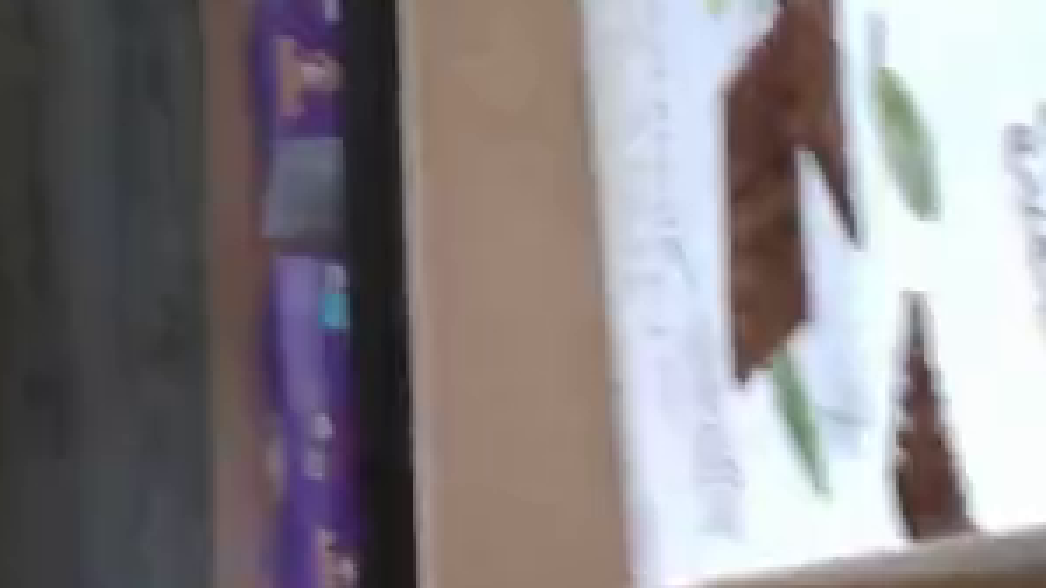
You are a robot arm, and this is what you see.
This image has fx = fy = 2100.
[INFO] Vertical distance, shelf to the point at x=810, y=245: 10.1 centimetres
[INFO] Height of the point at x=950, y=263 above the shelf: 13.6 centimetres
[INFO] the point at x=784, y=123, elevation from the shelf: 9.9 centimetres
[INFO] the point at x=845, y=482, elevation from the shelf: 10.1 centimetres
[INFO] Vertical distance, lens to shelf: 30.9 centimetres
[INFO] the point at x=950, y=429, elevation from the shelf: 12.9 centimetres
